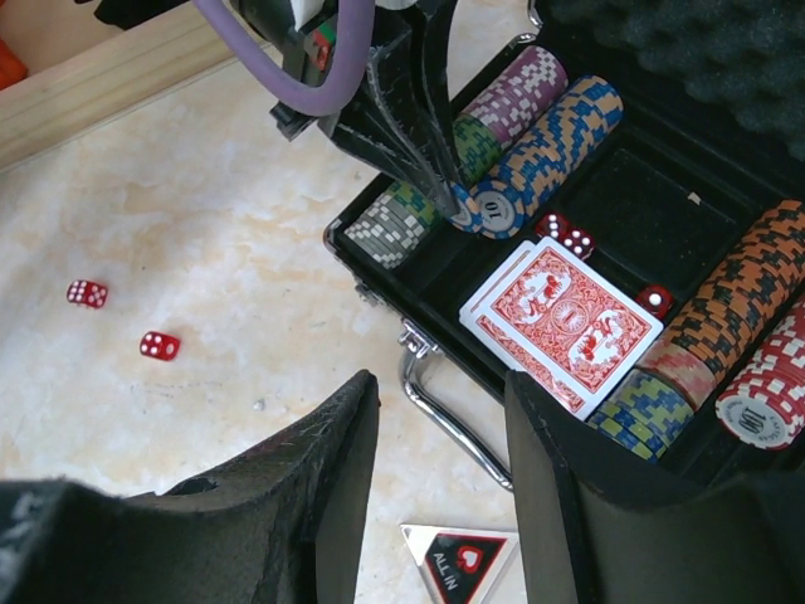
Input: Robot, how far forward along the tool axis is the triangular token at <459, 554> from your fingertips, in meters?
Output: 0.011 m
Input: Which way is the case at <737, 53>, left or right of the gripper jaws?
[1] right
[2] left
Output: [1] right
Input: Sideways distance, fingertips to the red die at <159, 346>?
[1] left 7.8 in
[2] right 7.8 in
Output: [1] left 7.8 in
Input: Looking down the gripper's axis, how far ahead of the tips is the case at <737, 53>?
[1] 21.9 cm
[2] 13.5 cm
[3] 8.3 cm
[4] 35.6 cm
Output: [1] 21.9 cm
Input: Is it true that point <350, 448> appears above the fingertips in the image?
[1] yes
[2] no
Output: [2] no
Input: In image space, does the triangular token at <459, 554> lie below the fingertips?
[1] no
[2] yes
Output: [2] yes
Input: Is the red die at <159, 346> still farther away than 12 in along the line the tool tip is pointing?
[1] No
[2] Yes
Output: [1] No
